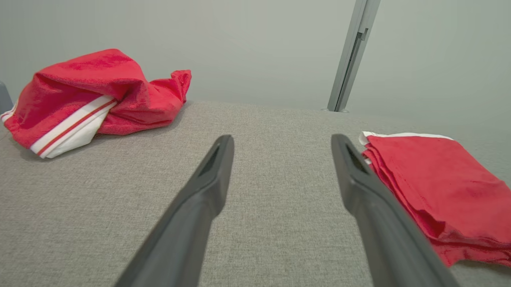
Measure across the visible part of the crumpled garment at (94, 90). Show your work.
Physical size ~ 9.5 cm
Opposite edges: (85, 55), (107, 134)
Size in pixels = sqrt((107 - 85)**2 + (134 - 55)**2) = 82 px
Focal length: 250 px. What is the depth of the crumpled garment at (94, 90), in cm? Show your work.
Depth = focal length * physical size / size in pixels = 250 * 9.5 / 82 = 29.0 cm
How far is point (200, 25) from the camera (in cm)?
63.8
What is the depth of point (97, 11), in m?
0.59
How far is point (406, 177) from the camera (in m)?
0.26
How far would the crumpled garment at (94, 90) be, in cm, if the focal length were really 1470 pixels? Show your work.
Depth = focal length * physical size / size in pixels = 1470 * 9.5 / 82 = 170.3 cm
